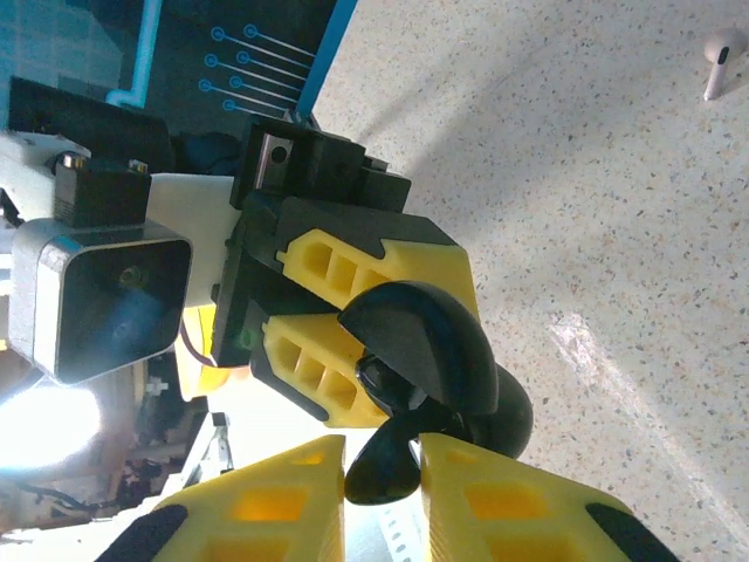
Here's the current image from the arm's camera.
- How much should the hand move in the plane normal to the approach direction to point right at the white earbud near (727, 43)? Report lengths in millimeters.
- Right by 170 millimeters, up by 80 millimeters
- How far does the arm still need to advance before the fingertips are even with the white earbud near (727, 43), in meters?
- 0.184 meters
